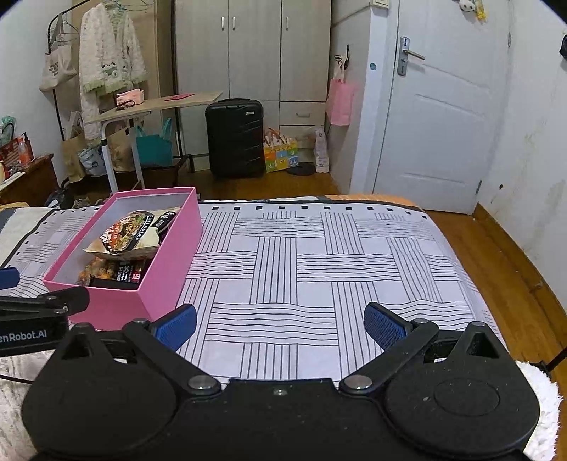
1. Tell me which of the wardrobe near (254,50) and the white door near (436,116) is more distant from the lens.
wardrobe
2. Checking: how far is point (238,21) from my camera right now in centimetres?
127
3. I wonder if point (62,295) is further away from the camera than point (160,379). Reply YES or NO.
YES
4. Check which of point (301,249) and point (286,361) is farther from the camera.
point (301,249)
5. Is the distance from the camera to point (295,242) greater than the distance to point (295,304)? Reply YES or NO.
YES
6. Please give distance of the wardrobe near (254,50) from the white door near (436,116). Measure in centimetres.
123
